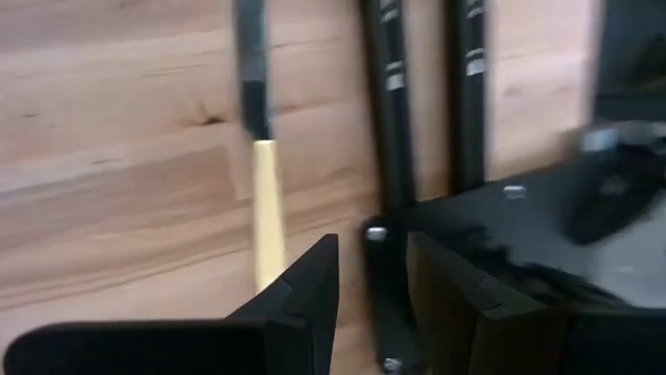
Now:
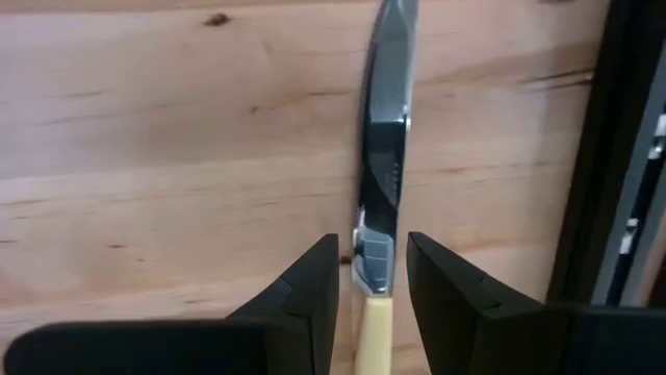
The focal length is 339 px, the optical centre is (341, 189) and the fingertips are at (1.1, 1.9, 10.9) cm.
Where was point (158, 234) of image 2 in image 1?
[66, 103]
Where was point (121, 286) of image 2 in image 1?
[37, 152]
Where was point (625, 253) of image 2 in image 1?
[396, 88]
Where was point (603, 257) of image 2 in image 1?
[382, 94]
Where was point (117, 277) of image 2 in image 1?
[33, 143]
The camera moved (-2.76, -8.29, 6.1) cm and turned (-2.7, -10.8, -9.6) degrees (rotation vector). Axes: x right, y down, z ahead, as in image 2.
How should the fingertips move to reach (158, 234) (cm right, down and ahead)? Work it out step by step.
Match in image 1: (66, 103)
Lens distortion: small
With the camera's turn undone = (66, 103) rotated by (2.7, 10.8, 9.6) degrees = (172, 61)
Parallax in y = 61 - 234 = -173 px
Pixels from centre = 61 - 189 = -128 px
Depth = (focal length * move down - pixels from centre * move ahead) / parallax = (339 * (-8.29) - (-128) * 6.1) / (-173) = (-2810.31 - (-780.8)) / (-173) = -2029.51 / (-173) = 11.7 cm
Right of the camera = (x - centre x) * depth / focal length = (158 - 341) * 11.7 / 339 = -6.3 cm
Down from the camera = (y - centre y) * depth / focal length = (234 - 189) * 11.7 / 339 = 1.6 cm
Offset = (right, down, depth) - fingertips = (-6.3, 1.6, 11.7) - (1.1, 1.9, 10.9) = (-7.4, -0.3, 0.8) cm
Between the fingers? no
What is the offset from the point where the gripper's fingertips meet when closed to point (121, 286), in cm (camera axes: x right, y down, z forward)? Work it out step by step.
Match in image 1: (37, 152)
Lens distortion: small
With the camera's turn undone = (37, 152) rotated by (2.7, 10.8, 9.6) degrees = (144, 102)
Parallax in y = 102 - 286 = -184 px
Pixels from centre = 102 - 189 = -87 px
Depth = (focal length * move down - pixels from centre * move ahead) / parallax = (339 * (-8.29) - (-87) * 6.1) / (-184) = (-2810.31 - (-530.7)) / (-184) = -2279.61 / (-184) = 12.4 cm
Right of the camera: about -8.2 cm
Down from the camera: about 3.6 cm
Offset = (right, down, depth) - fingertips = (-8.2, 3.6, 12.4) - (1.1, 1.9, 10.9) = (-9.3, 1.7, 1.5) cm
Between the fingers? no
